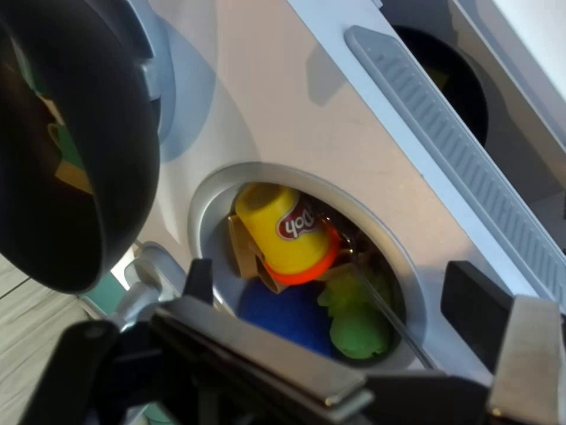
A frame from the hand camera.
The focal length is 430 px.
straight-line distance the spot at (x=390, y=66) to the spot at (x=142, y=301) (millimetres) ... 236
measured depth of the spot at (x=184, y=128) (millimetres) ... 250
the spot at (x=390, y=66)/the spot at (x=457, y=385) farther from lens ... spot at (x=390, y=66)
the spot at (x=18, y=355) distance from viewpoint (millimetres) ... 1335
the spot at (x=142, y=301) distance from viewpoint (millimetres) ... 322
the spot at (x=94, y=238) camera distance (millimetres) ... 239
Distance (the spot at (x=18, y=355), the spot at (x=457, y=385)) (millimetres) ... 1587
